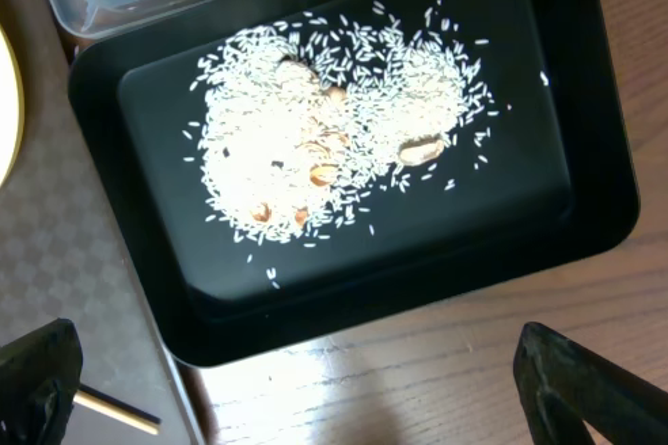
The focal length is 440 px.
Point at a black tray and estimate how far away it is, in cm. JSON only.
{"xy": [535, 212], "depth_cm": 27.3}
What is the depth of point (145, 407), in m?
0.295
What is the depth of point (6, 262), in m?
0.280
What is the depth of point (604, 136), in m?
0.240
